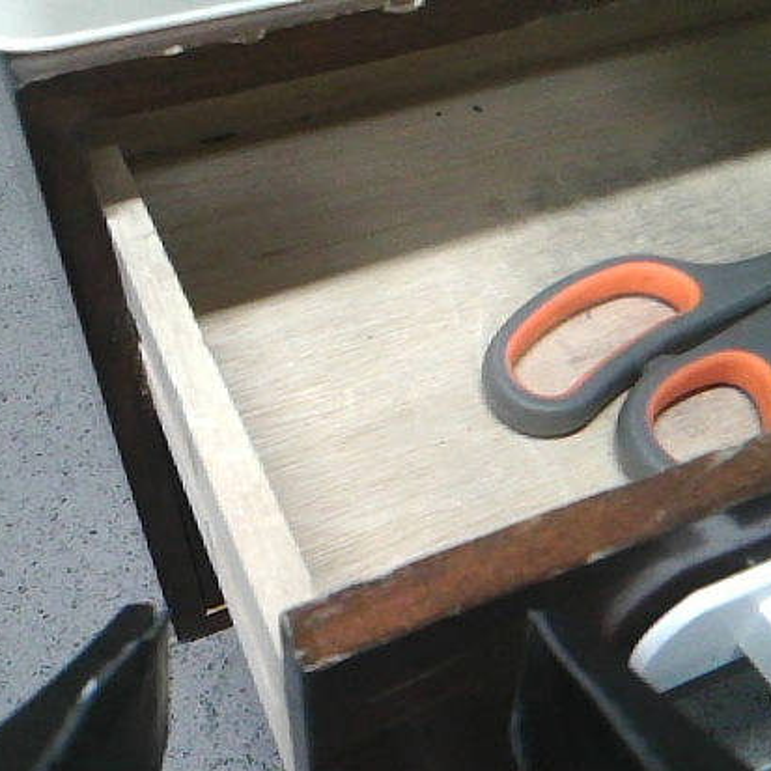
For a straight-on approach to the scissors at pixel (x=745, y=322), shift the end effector 4.3 inches to the right and 0.3 inches up.
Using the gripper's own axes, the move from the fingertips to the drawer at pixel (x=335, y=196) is 0.0 inches to the left, 1.4 inches up and 7.4 inches forward.
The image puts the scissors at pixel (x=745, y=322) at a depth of 9.8 inches.
